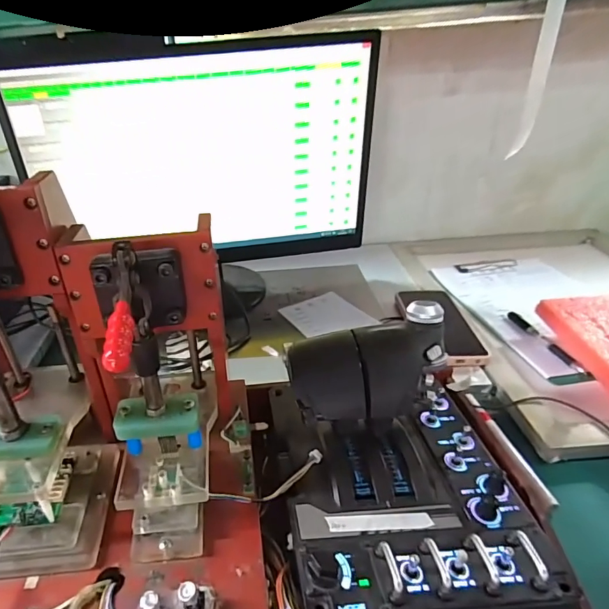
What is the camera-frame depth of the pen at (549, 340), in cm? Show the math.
Opposite edges: (507, 312), (586, 372)
Physical size parallel to the image plane ≈ 13.5 cm
Size in the image = √((586 − 507)² + (372 − 312)²) = 99 px
Focal length ≈ 430 px
Distance = focal length × physical size ÷ size in the image = 430 × 13.5 ÷ 99 = 58.6 cm
